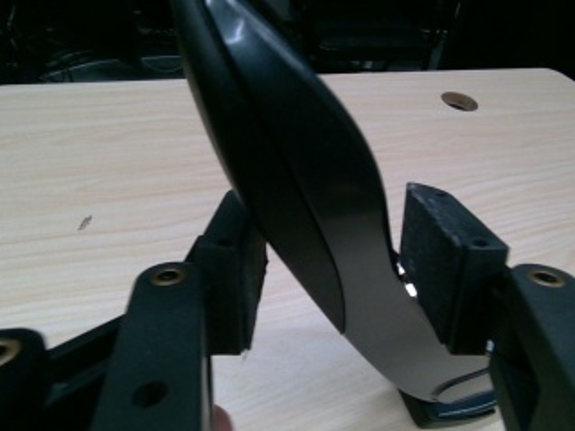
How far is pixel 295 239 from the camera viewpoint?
81 mm

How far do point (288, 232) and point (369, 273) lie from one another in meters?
0.02

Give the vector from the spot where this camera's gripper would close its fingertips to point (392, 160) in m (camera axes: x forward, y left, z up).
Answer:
(0.286, -0.092, 0.058)

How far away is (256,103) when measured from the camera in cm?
6.3

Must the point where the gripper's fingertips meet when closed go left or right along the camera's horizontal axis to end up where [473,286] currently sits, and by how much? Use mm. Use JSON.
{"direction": "right", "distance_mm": 21}

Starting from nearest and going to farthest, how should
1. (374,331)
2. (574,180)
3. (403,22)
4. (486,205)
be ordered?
(374,331), (486,205), (574,180), (403,22)

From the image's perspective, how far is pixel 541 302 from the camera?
0.06 metres

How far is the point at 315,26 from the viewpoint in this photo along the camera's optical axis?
3.919 ft

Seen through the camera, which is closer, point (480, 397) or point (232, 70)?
point (232, 70)

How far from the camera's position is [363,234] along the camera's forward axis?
83 mm

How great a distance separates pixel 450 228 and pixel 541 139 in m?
0.48

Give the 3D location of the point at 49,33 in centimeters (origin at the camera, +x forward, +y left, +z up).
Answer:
(170.1, 100.4, 77.2)

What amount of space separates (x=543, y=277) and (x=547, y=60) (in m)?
1.51

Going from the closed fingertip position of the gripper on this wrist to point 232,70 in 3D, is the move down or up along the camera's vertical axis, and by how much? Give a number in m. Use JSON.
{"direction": "up", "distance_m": 0.025}

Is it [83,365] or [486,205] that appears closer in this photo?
[83,365]

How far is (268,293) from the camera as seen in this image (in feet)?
0.90

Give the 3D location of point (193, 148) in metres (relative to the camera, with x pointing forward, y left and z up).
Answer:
(0.380, 0.090, 0.065)

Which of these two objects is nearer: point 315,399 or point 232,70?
point 232,70

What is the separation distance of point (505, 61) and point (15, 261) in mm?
1627

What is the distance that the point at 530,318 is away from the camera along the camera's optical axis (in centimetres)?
6.1

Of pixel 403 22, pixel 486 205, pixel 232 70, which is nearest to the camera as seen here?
pixel 232 70

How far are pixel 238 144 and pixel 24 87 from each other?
46.7 centimetres

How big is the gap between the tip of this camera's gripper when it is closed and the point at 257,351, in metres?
0.16

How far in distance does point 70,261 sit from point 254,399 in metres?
0.16

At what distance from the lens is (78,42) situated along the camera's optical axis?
5.428 ft

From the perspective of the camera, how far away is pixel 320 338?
25.3 cm

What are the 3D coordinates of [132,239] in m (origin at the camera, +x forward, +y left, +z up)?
(0.297, 0.115, -0.018)
